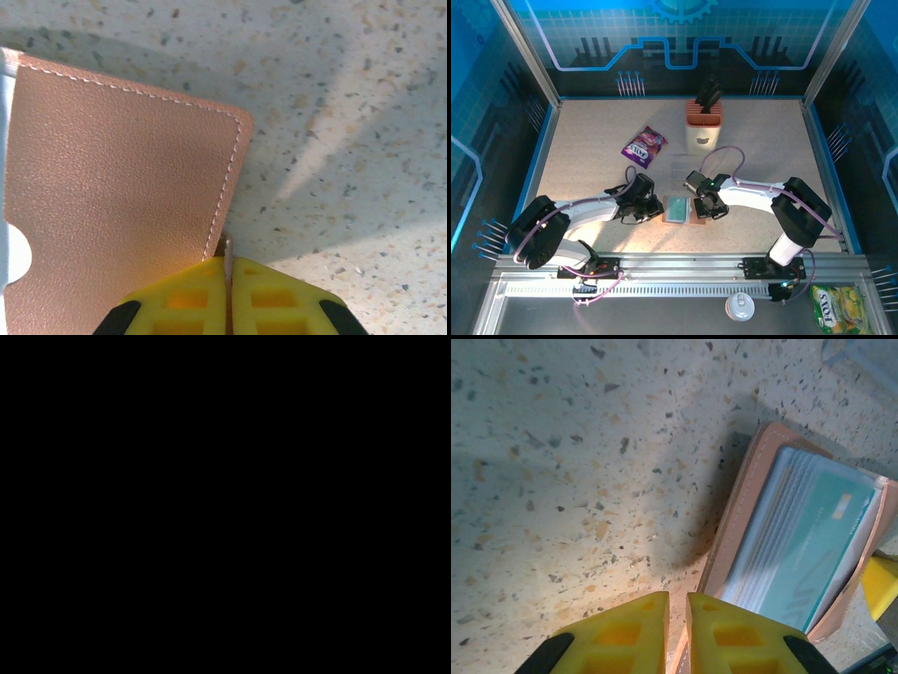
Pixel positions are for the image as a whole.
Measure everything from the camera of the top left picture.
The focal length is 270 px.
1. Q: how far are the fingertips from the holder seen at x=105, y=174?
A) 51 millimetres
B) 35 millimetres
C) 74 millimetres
A
